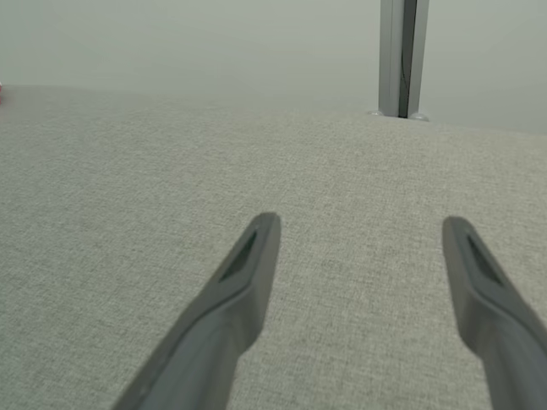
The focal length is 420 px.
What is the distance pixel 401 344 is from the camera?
0.583 ft

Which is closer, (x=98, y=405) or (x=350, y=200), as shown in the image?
(x=98, y=405)

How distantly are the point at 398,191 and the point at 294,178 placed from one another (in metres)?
0.07

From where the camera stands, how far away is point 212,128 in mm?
398

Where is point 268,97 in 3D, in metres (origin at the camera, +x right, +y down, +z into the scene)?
(-0.008, -0.198, 0.774)

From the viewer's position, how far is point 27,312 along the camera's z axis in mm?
232

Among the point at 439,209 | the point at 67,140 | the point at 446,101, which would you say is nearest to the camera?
the point at 439,209

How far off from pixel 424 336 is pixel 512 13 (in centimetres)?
55.4

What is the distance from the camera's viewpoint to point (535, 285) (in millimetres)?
190

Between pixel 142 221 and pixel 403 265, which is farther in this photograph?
pixel 142 221

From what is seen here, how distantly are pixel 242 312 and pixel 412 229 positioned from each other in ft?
0.58

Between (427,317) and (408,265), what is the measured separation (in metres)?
0.03

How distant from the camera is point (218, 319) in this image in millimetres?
79

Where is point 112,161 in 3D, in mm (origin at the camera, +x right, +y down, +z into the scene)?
(-123, -34, 353)

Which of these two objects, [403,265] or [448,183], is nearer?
[403,265]

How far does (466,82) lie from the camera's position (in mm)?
612

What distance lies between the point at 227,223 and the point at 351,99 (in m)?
0.51

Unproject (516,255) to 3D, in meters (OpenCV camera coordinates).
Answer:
(0.134, 0.029, 0.208)

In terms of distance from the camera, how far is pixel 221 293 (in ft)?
0.28

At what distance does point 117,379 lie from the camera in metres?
0.19

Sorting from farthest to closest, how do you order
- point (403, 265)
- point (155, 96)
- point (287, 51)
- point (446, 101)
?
point (287, 51) > point (446, 101) > point (155, 96) > point (403, 265)

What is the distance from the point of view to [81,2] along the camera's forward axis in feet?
2.72

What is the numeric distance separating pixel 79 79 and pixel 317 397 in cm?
93.8
